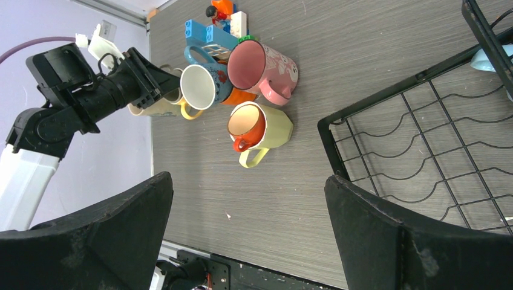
(1) Does a 68 centimetres forward stroke of the gripper leave the fingertips short of the pink mug at [262, 70]?
Solution: No
(2) In image coordinates, is the light blue cup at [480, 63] located right or left of the pink mug at [262, 70]?
Solution: Right
(3) Across the image, toward the light blue cup, which way does the orange mug at [246, 121] need to go? Left or right?
Solution: Right
(4) quick one: in the image, would the orange mug at [246, 121] go down or up to get to the pink mug at [262, 70]?
Solution: Up
